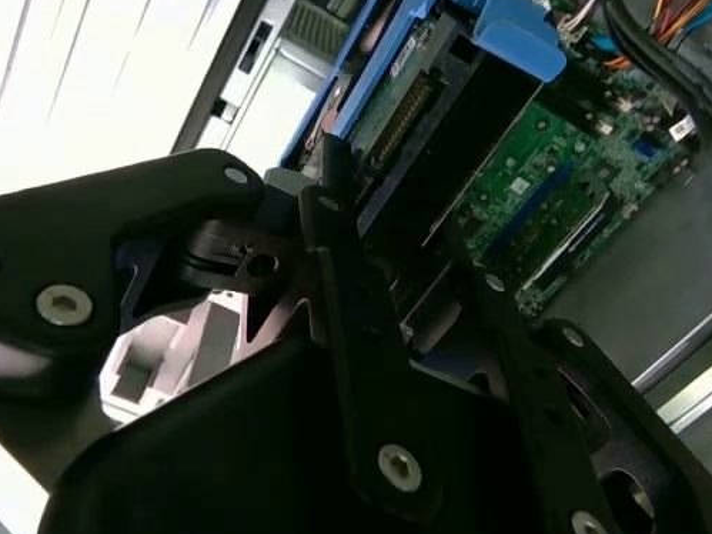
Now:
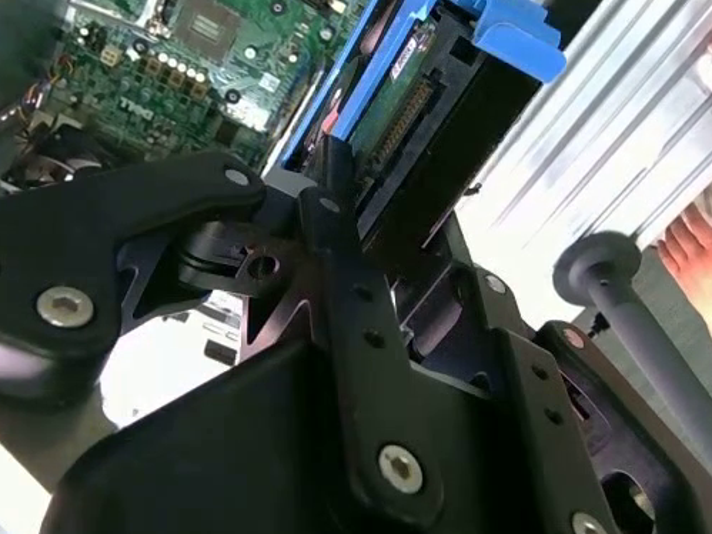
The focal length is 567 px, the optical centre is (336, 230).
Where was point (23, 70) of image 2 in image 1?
hidden
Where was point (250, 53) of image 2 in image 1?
[510, 163]
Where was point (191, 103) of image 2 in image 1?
hidden
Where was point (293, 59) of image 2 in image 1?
[548, 168]
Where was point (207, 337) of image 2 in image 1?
hidden
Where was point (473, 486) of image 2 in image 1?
on the gripper
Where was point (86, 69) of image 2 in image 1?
hidden
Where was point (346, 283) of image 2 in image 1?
on the gripper
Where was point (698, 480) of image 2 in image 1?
on the gripper
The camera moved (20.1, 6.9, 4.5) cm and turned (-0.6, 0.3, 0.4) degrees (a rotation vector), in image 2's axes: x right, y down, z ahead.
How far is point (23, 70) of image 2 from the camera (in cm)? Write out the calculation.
In image 1: hidden, so can't triangulate
Depth by eye ≈ 38.3 cm
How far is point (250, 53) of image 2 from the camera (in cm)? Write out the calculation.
In image 1: (510, 163)
Lens distortion: small
Corrected for the turn = (510, 163) rotated by (0.6, -0.3, -0.4) degrees = (506, 156)
Shift in x = 506 - 250 = 256 px
Pixels from centre = 506 - 336 = 170 px
Depth = (focal length · move right - pixels from centre · move ahead) / shift = (567 · 20.1 - 170 · 4.5) / 256 = (11396.7 - 765) / 256 = 10631.7 / 256 = 41.5 cm
